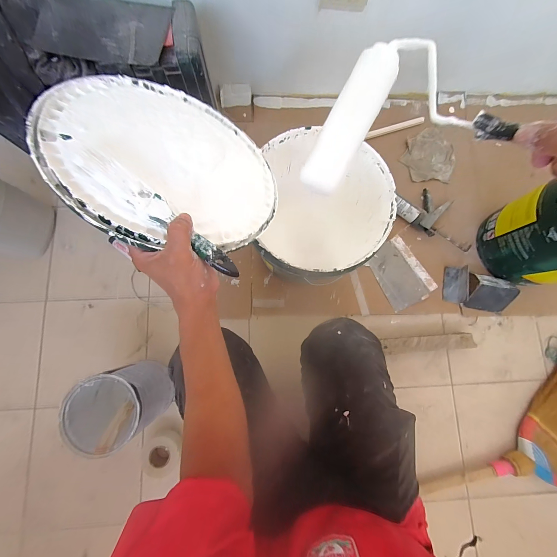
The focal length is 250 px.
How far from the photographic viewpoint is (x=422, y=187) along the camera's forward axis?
879 millimetres

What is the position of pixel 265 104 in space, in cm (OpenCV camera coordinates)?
(-4.5, -62.3, 90.1)

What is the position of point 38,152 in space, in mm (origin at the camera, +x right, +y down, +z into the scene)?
(-248, -130, 260)

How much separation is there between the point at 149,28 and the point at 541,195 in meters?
0.966

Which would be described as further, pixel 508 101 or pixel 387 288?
pixel 508 101

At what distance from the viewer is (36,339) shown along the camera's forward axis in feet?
2.532

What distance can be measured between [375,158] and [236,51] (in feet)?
2.055

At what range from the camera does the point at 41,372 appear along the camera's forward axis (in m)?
0.768

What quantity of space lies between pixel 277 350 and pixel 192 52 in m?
0.735

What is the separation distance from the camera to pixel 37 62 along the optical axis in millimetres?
450

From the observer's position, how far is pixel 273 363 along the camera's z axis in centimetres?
78.3

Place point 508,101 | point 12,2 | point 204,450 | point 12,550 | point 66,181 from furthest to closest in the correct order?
1. point 508,101
2. point 12,550
3. point 12,2
4. point 204,450
5. point 66,181

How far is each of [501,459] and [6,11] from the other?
149.8cm

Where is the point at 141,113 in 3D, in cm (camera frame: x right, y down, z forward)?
(-18.9, -22.8, 34.9)

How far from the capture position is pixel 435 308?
797 mm

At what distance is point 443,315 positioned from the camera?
2.631ft

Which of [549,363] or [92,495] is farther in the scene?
[549,363]

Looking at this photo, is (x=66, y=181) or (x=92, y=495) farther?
(x=92, y=495)

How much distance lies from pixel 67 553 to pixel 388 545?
93.4 cm

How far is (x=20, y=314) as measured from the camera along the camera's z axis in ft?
2.571

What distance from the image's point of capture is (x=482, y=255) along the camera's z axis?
2.711 feet

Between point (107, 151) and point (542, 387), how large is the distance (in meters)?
1.212

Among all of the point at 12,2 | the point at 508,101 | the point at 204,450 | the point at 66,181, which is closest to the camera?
the point at 66,181
